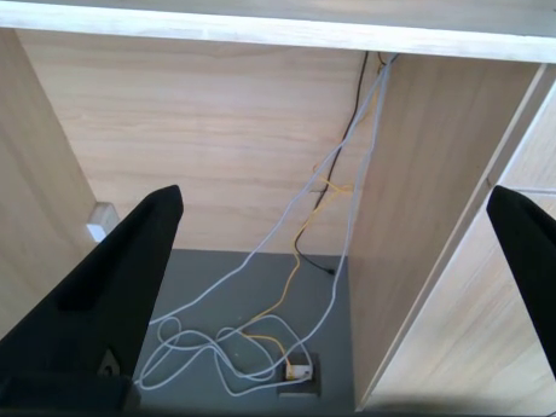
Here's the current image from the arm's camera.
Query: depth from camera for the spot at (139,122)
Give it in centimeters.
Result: About 99.5cm
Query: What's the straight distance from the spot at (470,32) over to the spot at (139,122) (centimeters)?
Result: About 87.2cm
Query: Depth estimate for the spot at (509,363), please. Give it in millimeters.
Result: About 663mm
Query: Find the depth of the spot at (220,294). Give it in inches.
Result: About 48.8in
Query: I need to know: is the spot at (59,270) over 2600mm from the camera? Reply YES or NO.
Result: NO
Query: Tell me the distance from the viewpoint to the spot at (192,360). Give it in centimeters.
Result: About 111.9cm
